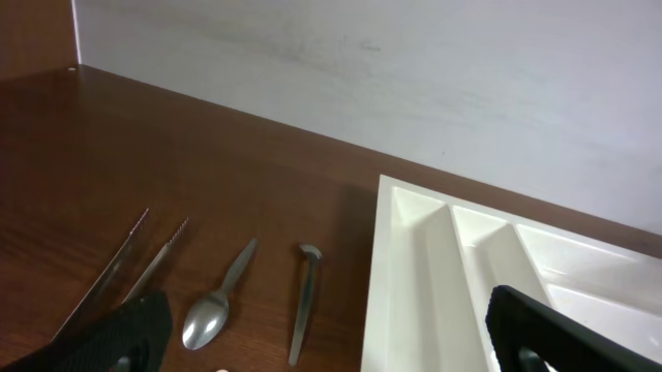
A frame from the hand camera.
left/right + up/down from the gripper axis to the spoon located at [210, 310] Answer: 9.4 centimeters left, then 12.8 centimeters down
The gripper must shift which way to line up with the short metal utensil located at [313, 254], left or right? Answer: Left
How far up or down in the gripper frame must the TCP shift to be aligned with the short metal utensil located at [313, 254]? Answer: 14.7 centimeters down
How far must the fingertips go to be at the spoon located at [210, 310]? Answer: 19.8 centimeters
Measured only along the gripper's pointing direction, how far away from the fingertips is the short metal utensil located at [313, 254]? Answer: 21.4 centimeters
